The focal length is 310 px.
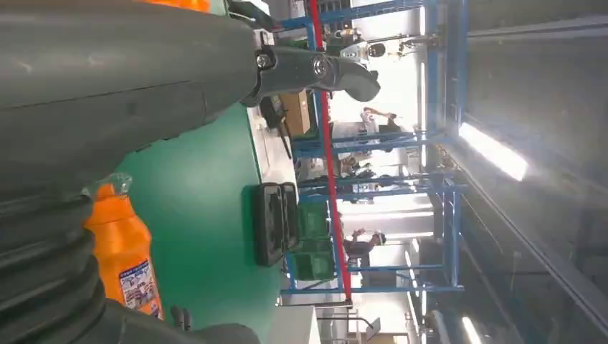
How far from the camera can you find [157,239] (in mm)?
487
